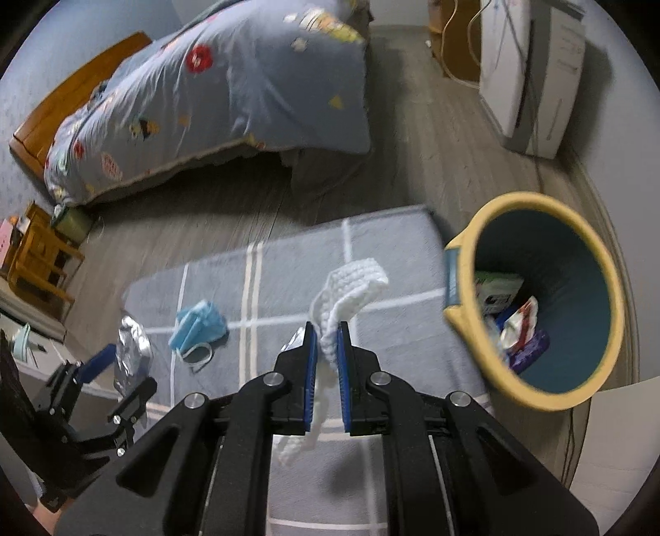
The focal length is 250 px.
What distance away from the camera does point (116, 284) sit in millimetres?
738

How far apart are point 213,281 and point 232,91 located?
1.323 ft

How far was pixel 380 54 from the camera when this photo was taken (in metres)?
1.218

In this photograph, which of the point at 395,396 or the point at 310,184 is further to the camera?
the point at 310,184

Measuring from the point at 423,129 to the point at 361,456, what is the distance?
905 mm

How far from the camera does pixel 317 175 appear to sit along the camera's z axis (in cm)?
62.6

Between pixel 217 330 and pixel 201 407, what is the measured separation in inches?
9.29

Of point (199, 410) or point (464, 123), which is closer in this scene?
point (199, 410)

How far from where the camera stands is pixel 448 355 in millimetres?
217

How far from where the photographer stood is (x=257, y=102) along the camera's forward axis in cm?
41.1

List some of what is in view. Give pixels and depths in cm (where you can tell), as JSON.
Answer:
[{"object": "grey rug", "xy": [388, 264]}, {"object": "white knitted sock", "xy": [355, 285], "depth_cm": 13.8}]

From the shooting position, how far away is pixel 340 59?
1.088 feet

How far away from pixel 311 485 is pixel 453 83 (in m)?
1.484

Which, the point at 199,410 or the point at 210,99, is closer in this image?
the point at 199,410

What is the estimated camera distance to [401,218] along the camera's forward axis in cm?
30.3

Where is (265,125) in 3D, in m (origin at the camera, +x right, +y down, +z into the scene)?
(-0.125, -0.293, 0.444)

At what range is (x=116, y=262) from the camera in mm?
799

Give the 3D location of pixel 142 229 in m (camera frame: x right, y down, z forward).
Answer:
(-0.758, -0.167, 0.834)
